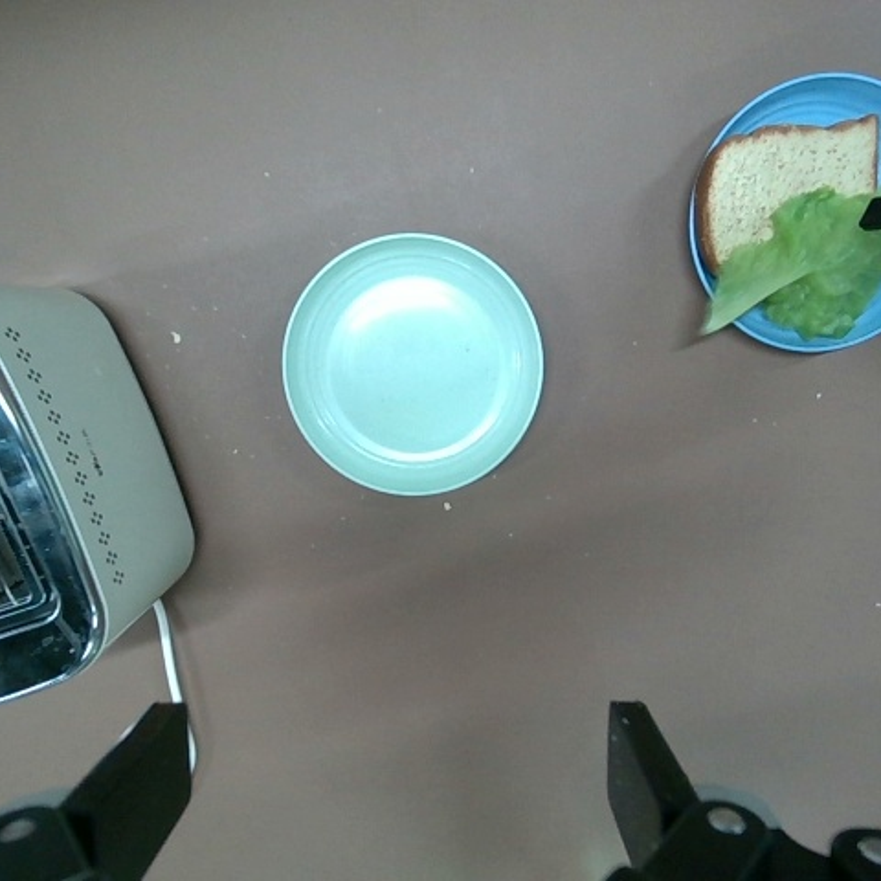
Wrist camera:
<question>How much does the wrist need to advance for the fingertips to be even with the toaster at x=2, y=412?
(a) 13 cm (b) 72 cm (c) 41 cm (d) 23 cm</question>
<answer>d</answer>
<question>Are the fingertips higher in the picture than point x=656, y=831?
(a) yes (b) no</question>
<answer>a</answer>
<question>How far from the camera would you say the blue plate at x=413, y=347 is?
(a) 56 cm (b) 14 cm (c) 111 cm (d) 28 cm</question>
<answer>a</answer>
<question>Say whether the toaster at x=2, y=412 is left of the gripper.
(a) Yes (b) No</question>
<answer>a</answer>
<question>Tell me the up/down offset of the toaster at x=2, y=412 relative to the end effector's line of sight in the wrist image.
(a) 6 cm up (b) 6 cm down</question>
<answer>a</answer>
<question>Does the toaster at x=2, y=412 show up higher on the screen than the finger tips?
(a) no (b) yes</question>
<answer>b</answer>
